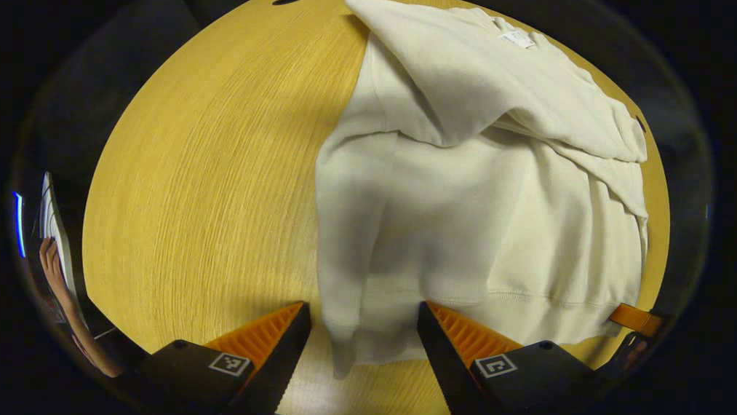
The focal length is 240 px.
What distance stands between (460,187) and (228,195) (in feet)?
0.543

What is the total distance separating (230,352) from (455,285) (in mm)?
138

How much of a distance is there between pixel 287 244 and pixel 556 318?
0.720 ft

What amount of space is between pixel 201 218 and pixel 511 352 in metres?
0.216

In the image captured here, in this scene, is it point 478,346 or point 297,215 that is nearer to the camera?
point 478,346

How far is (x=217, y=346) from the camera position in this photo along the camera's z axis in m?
0.074

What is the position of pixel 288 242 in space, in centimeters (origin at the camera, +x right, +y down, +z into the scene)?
(-5.4, 2.6, 14.9)

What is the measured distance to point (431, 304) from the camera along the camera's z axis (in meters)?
0.134

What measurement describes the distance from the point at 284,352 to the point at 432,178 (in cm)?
14.7

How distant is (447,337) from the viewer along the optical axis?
96mm

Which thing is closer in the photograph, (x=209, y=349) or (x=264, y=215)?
(x=209, y=349)

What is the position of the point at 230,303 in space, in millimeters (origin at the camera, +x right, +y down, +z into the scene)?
(-107, 84, 143)

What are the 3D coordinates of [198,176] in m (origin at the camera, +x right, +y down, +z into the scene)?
(-0.138, -0.030, 0.152)

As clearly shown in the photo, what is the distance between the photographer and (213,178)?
0.499 ft

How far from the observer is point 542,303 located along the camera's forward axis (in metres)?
0.132

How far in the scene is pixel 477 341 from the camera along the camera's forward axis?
0.294ft

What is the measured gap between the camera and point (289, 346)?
0.332 ft

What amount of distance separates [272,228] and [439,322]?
12.6 centimetres

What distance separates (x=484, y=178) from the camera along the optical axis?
0.148 meters

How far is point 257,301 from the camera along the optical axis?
0.144 meters

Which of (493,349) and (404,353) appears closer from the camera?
(493,349)
